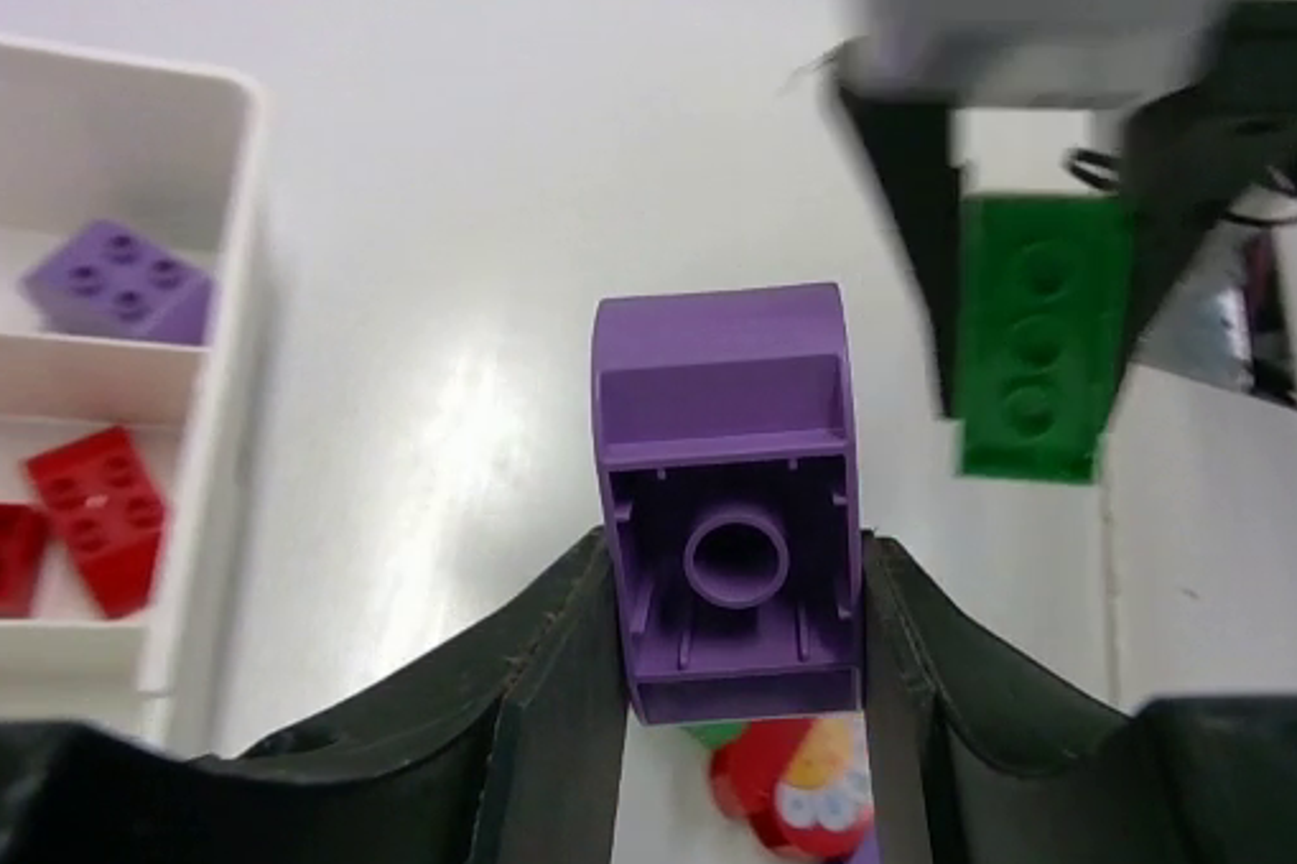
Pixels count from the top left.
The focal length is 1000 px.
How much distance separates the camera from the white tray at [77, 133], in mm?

332mm or so.

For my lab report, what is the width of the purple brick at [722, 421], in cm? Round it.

About 3cm.

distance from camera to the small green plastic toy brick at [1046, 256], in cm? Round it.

22cm from the camera.

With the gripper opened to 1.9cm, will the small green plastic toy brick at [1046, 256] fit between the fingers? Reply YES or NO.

NO

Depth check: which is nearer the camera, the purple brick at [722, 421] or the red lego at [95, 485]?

The purple brick, by the look of it.

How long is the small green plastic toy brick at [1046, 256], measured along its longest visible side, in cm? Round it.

Somewhere around 6cm.

